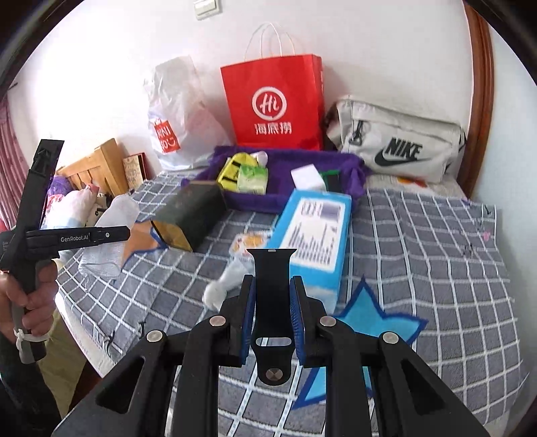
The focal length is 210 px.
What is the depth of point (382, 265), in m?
0.257
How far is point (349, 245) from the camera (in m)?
0.288
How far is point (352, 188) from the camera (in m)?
0.347
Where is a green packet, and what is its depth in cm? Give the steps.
Position in the image: (252, 179)
Endpoints: (238, 177), (267, 181)
Apparent span = √((267 - 238)² + (181 - 177)²) = 29 px
Real span ≈ 5.8 cm
Distance from the camera = focal length × real span / apparent span = 210 × 5.8 / 29 = 42.0 cm
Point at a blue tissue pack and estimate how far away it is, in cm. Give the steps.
Position in the image: (312, 225)
Endpoints: (267, 242), (344, 255)
Apparent span = √((344 - 267)² + (255 - 242)²) = 78 px
Real span ≈ 8.8 cm
Distance from the camera = focal length × real span / apparent span = 210 × 8.8 / 78 = 23.7 cm
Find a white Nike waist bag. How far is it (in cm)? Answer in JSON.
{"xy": [396, 143], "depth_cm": 37.4}
